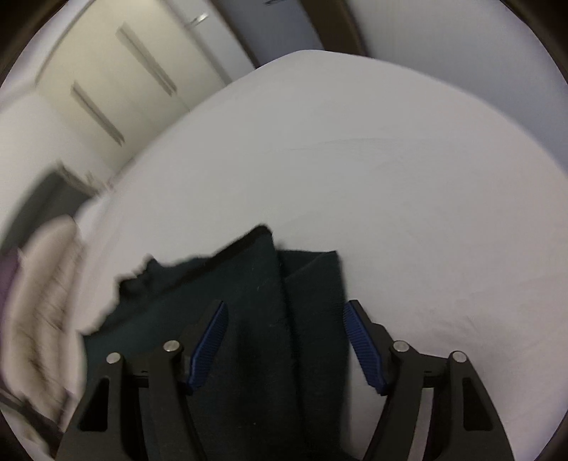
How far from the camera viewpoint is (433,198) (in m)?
0.15

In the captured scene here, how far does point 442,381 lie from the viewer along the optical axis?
0.06 metres

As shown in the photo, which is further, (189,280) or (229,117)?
(229,117)

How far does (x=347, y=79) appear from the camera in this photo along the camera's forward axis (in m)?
0.35

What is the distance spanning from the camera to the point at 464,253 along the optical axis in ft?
0.37

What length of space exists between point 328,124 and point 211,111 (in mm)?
692

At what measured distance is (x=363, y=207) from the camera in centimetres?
17.3

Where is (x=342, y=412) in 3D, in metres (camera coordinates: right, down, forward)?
(0.036, 0.100, 0.099)

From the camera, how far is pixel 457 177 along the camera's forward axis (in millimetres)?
142

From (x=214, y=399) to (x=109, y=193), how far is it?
5.319 ft

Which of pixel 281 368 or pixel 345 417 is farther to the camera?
pixel 281 368

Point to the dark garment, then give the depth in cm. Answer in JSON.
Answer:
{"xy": [256, 319], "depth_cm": 15.2}

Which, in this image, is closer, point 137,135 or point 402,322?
point 402,322

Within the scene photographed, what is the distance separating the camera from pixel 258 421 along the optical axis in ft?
0.36

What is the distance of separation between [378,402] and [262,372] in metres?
0.08

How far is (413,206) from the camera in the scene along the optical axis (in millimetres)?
152

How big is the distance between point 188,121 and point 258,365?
1127mm

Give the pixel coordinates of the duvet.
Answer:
(43, 305)

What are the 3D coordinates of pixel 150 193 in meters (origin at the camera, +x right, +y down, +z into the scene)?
(-0.347, -0.140, 0.485)
